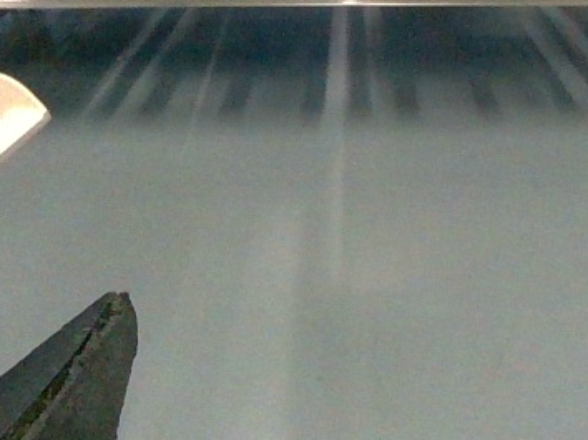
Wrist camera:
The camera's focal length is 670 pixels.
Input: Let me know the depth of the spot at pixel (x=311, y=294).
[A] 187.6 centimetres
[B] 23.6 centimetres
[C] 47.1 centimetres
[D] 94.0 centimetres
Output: [D]
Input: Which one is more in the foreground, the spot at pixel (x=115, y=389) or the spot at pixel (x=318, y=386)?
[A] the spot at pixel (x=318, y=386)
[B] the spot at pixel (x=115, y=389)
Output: [B]
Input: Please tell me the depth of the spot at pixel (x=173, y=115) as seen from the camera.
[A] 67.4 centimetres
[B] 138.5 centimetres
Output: [B]
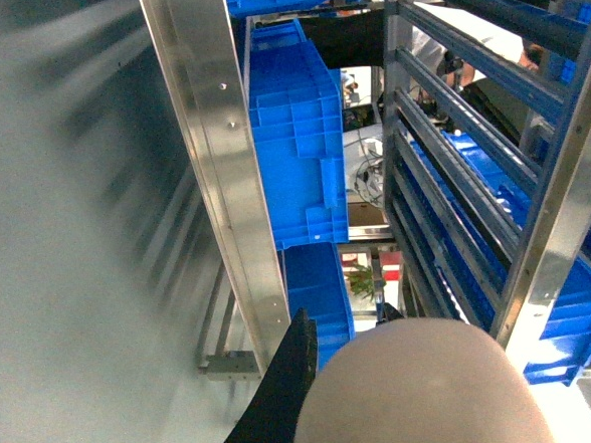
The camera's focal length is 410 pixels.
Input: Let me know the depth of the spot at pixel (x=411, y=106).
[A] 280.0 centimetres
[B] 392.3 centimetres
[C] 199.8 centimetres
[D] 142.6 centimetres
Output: [D]
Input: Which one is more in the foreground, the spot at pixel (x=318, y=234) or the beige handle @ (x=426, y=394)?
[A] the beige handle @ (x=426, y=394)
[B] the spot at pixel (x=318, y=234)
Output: [A]
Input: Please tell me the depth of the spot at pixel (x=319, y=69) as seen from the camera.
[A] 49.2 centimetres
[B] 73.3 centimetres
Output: [B]
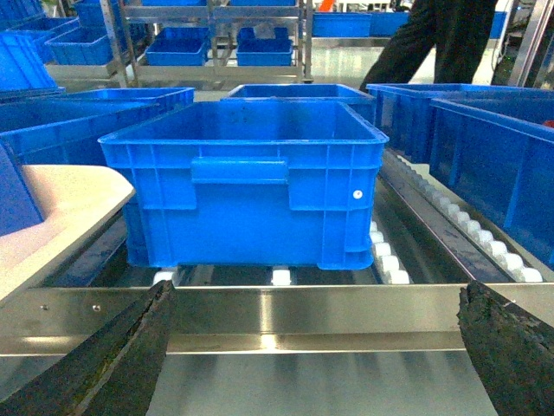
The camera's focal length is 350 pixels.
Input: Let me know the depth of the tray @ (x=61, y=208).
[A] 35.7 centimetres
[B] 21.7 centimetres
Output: [A]
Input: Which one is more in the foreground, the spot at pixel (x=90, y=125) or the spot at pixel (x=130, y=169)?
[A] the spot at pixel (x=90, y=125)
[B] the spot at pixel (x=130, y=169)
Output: [B]
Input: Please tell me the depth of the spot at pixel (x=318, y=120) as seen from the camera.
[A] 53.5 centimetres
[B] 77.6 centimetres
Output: [B]
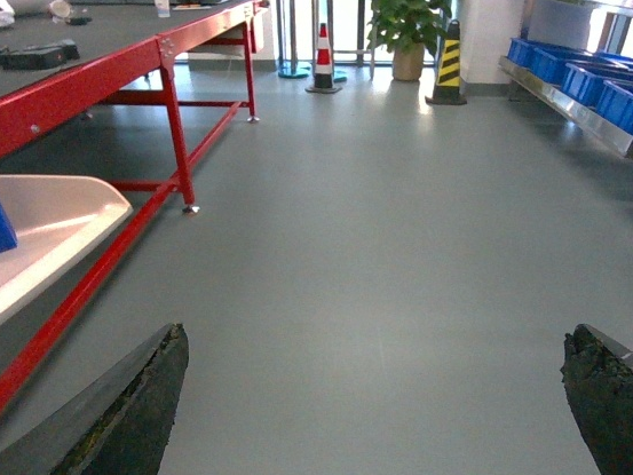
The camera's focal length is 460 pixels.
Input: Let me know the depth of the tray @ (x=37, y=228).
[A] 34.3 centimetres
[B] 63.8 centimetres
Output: [A]
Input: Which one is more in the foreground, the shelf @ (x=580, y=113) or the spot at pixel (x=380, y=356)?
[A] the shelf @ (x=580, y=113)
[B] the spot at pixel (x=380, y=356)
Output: [B]
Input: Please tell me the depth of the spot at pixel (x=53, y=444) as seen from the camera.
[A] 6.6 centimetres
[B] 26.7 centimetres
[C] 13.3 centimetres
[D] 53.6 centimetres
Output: [A]
